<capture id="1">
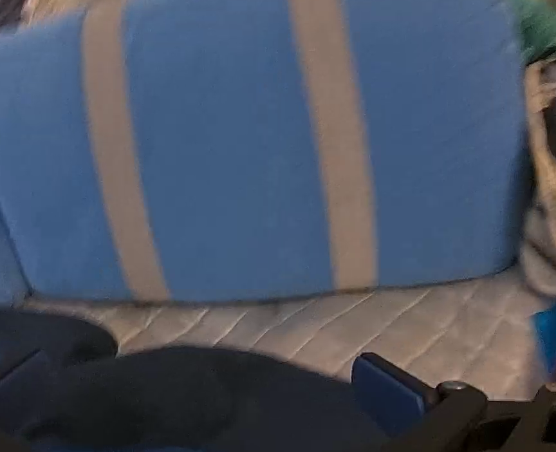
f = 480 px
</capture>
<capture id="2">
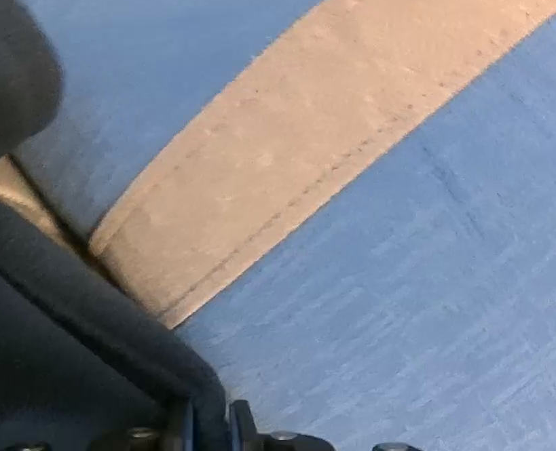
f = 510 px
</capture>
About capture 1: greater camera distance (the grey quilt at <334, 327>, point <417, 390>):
the grey quilt at <334, 327>
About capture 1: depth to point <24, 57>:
44.7 centimeters
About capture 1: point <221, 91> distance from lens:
42.7 centimeters
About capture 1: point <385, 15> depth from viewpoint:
39.3 centimeters
